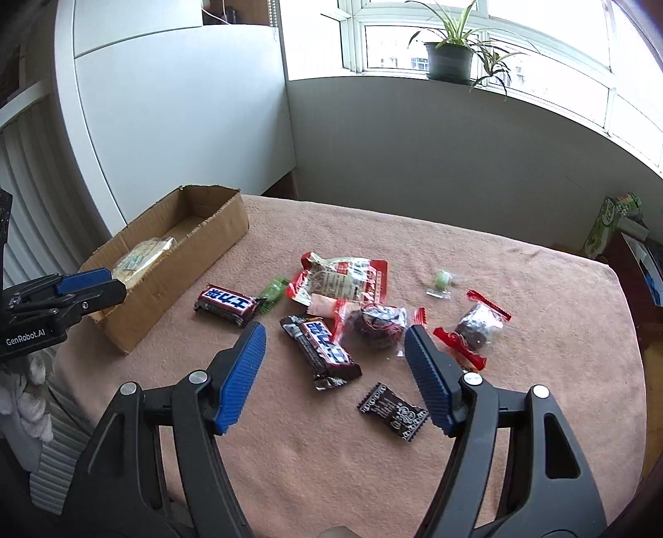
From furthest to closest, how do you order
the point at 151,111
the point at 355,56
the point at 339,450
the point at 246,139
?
the point at 355,56 → the point at 246,139 → the point at 151,111 → the point at 339,450

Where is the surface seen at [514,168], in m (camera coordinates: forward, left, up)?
(0.581, -0.539, 0.276)

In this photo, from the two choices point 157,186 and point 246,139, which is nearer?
point 157,186

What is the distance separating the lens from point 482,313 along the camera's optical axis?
0.196 metres

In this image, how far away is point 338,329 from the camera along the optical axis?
21.1 cm

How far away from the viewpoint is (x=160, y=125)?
1.182 feet

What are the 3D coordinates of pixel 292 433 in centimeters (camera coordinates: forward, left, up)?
(16.3, 3.1, -13.3)

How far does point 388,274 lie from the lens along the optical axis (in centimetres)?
28.3

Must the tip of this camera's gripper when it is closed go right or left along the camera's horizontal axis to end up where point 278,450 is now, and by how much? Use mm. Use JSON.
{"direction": "left", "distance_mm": 42}

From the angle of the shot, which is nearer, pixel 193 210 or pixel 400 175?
pixel 193 210

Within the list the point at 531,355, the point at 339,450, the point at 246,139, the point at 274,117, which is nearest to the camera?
the point at 339,450

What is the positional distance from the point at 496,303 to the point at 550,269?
0.423 feet

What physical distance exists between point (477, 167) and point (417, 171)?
0.619ft

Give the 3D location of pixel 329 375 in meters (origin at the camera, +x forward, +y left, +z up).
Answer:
(0.185, 0.003, -0.089)

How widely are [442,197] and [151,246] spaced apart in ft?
2.550

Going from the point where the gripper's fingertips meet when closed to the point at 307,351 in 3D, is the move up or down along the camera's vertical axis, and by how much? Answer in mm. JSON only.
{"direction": "down", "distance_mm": 38}

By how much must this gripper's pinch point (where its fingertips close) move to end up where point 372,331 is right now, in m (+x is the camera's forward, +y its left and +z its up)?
(0.075, -0.032, -0.021)

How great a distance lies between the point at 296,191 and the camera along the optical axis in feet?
3.134

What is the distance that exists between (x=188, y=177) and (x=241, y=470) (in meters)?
0.542

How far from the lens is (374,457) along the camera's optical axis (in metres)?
0.145

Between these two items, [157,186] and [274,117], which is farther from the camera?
[274,117]

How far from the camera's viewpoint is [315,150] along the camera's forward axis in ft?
2.660

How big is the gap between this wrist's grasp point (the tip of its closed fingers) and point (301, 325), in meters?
0.102

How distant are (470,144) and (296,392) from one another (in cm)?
73.9

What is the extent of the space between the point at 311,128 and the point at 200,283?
2.195ft

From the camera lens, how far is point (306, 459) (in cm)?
14.7

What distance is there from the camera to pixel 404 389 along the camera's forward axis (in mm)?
185
